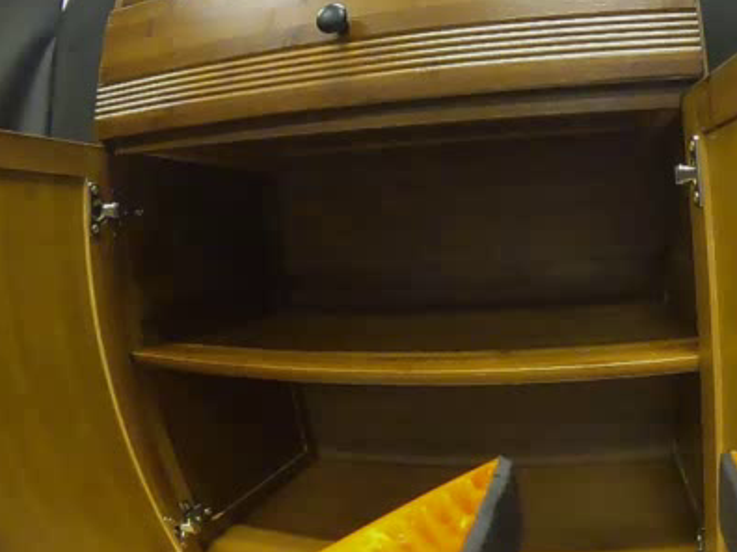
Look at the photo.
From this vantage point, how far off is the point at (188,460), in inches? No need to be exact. The camera sees the point at (188,460) at a depth of 26 inches.
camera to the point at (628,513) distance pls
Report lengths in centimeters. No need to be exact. Measured from the camera, the point at (628,513) is 65 centimeters away.
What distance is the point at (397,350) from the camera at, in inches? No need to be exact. The camera sees the point at (397,350) at a depth of 23 inches.
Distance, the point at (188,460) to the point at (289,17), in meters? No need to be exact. The Euclidean distance from the point at (188,460) to the point at (289,17) measures 0.54 meters.
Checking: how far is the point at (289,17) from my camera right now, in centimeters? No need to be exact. The point at (289,17) appears at a camera distance of 47 centimeters.
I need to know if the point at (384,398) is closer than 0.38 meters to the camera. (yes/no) no
